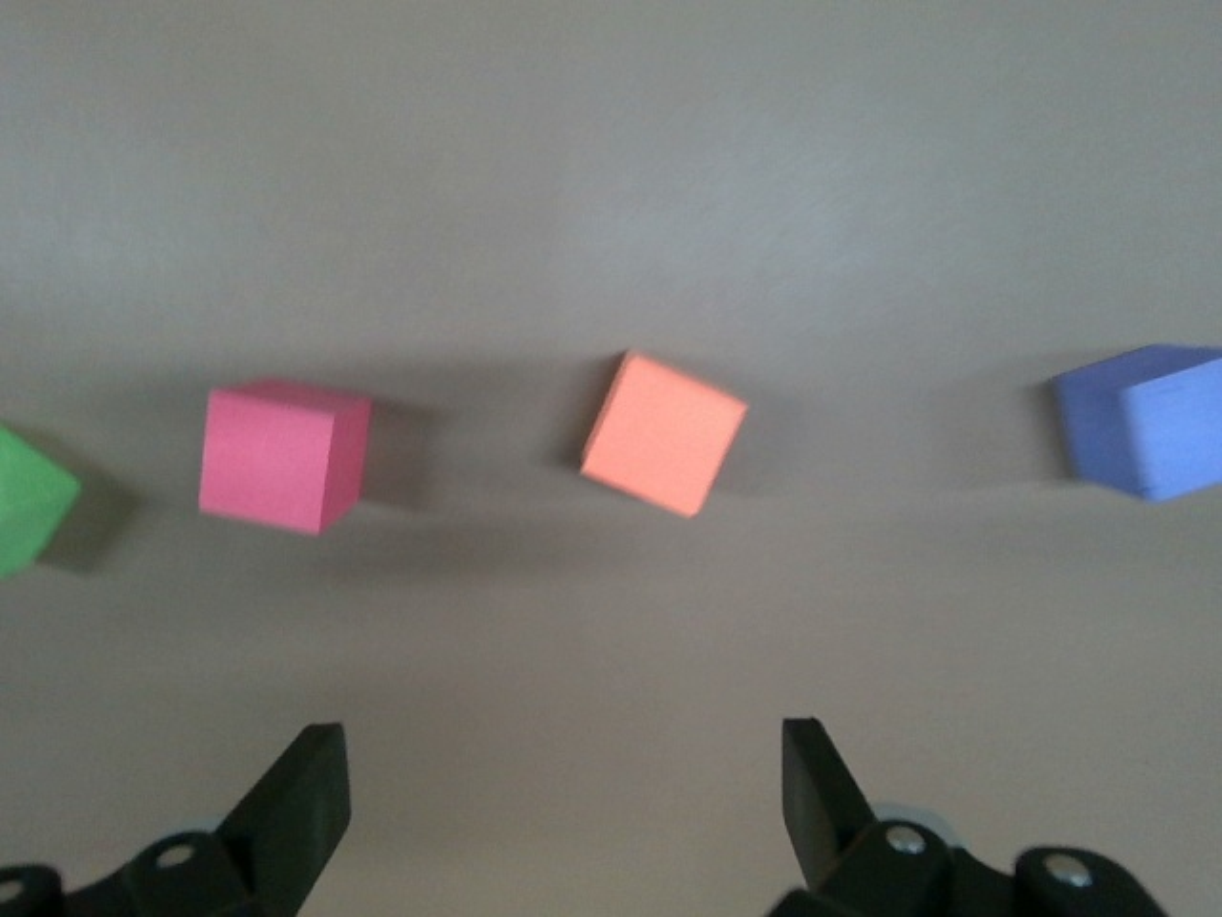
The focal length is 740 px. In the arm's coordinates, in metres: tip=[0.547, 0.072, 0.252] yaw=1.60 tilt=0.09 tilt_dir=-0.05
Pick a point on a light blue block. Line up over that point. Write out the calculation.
Light blue block: pixel (1142, 409)
Where the gripper would land: (594, 473)
Gap right in the image ≈ 0.263 m
Gap up in the image ≈ 0.040 m
Image right, in the arm's axes = (cos(yaw), sin(yaw)) = (cos(1.60), sin(1.60)) = (-0.029, 1.000)
Image up, in the arm's axes = (-sin(yaw), cos(yaw)) = (-1.000, -0.029)
Move = gap right × image right + gap up × image up = 0.263 × (-0.029, 1.000) + 0.040 × (-1.000, -0.029) = (-0.048, 0.262) m
Target = tip + move = (0.547, 0.072) + (-0.048, 0.262) = (0.499, 0.334) m
Length of the move = √((-0.048)² + 0.262²) = 0.266 m
Lined up before the move (within 0.02 m)? 0.266 ≥ 0.02, so no
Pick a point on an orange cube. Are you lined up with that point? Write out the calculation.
Orange cube: pixel (663, 430)
Where the gripper would land: (594, 473)
Gap right in the image ≈ 0.034 m
Gap up in the image ≈ 0.034 m
Image right, in the arm's axes = (cos(yaw), sin(yaw)) = (cos(1.60), sin(1.60)) = (-0.029, 1.000)
Image up, in the arm's axes = (-sin(yaw), cos(yaw)) = (-1.000, -0.029)
Move = gap right × image right + gap up × image up = 0.034 × (-0.029, 1.000) + 0.034 × (-1.000, -0.029) = (-0.035, 0.033) m
Target = tip + move = (0.547, 0.072) + (-0.035, 0.033) = (0.512, 0.105) m
Length of the move = √((-0.035)² + 0.033²) = 0.048 m
Lined up (within 0.02 m)? 0.048 ≥ 0.02, so no
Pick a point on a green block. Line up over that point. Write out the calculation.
Green block: pixel (41, 491)
Where the gripper would land: (594, 473)
Gap right in the image ≈ -0.290 m
Gap up in the image ≈ 0.001 m
Image right, in the arm's axes = (cos(yaw), sin(yaw)) = (cos(1.60), sin(1.60)) = (-0.029, 1.000)
Image up, in the arm's axes = (-sin(yaw), cos(yaw)) = (-1.000, -0.029)
Move = gap right × image right + gap up × image up = -0.290 × (-0.029, 1.000) + 0.001 × (-1.000, -0.029) = (0.007, -0.290) m
Target = tip + move = (0.547, 0.072) + (0.007, -0.290) = (0.554, -0.218) m
Length of the move = √(0.007² + (-0.290)²) = 0.290 m
Lined up before the move (within 0.02 m)? 0.290 ≥ 0.02, so no
